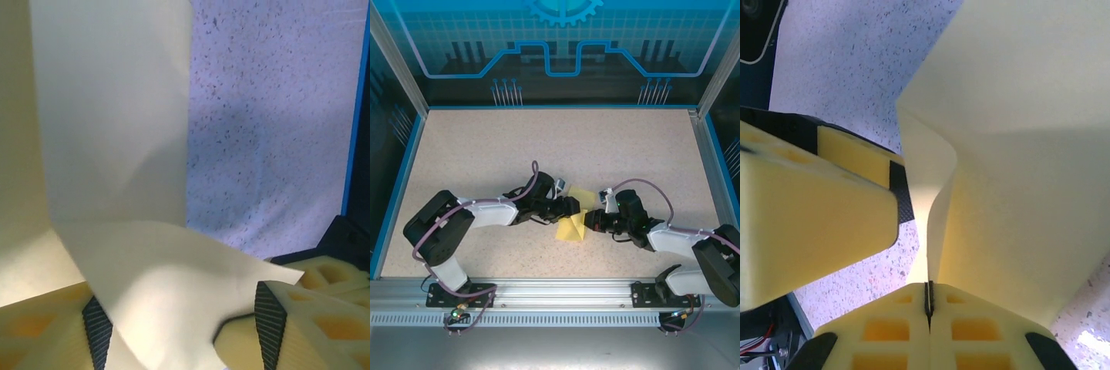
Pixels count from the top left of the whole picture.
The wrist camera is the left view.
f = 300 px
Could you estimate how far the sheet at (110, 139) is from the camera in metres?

The image puts the sheet at (110, 139) at a depth of 0.126 m.

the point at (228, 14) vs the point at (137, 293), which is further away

As for the point at (228, 14) and the point at (137, 293), the farther away is the point at (228, 14).

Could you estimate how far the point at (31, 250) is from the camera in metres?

The point at (31, 250) is at a depth of 0.108 m.

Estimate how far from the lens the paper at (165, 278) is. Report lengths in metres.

The estimated depth of the paper at (165, 278) from the camera is 0.113 m.

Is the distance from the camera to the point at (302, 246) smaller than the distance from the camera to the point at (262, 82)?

no

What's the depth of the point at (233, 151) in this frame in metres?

The z-distance from the camera to the point at (233, 151) is 0.208 m.

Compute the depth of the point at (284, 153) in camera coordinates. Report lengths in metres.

The depth of the point at (284, 153) is 0.280 m.

